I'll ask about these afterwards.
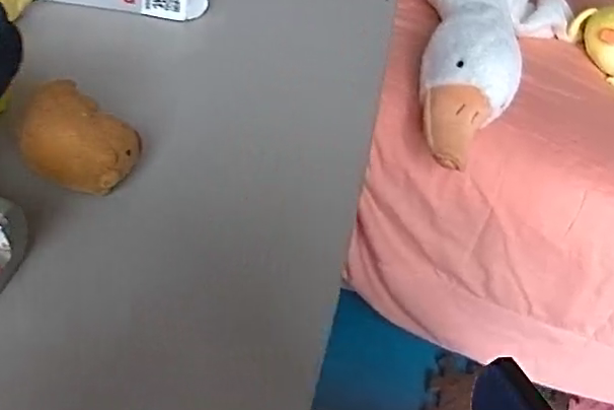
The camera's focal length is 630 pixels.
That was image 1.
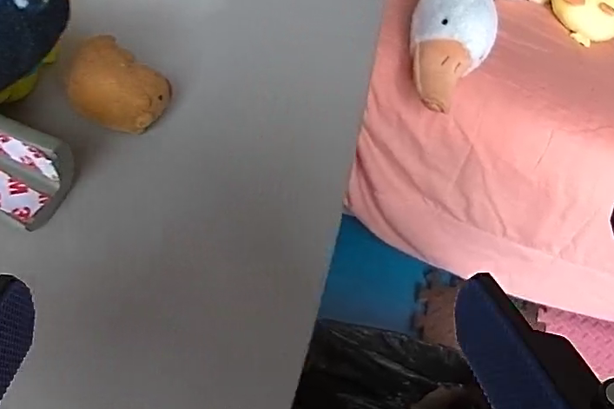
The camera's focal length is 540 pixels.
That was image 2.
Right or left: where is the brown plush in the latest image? Left.
